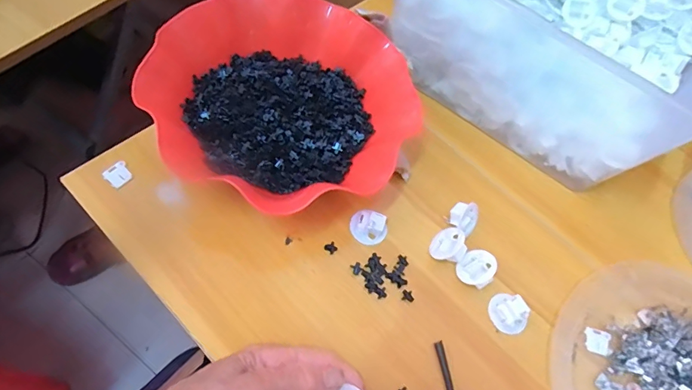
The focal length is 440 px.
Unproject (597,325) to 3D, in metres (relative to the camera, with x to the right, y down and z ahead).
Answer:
(0.210, 0.109, 0.381)

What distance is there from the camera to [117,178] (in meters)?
0.35

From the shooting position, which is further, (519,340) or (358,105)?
(358,105)

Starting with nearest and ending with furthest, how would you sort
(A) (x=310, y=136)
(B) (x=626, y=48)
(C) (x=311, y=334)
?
(C) (x=311, y=334), (A) (x=310, y=136), (B) (x=626, y=48)

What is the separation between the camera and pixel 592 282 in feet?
1.27

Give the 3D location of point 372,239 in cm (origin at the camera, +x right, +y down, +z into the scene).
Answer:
(2.3, 3.8, 37.9)

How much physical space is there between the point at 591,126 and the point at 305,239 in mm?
298

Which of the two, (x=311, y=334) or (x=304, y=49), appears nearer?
(x=311, y=334)

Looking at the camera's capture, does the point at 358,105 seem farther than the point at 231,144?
Yes

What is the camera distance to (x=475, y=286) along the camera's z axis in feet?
1.22

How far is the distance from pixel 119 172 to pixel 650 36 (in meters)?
0.50

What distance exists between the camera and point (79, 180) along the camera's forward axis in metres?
0.35

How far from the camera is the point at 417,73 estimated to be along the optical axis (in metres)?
0.45

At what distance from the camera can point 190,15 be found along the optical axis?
0.36m

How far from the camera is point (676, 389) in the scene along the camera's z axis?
354mm

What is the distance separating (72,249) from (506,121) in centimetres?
69.2

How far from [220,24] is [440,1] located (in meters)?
0.20

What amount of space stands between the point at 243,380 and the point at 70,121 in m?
0.76

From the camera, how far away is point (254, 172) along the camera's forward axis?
36.5 cm

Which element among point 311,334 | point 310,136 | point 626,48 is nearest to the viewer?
point 311,334

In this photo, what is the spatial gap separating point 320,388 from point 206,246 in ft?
0.53

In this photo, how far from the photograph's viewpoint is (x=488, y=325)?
36.6 centimetres

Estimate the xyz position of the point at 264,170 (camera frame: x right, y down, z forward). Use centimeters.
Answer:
(-6.9, -2.1, 36.9)
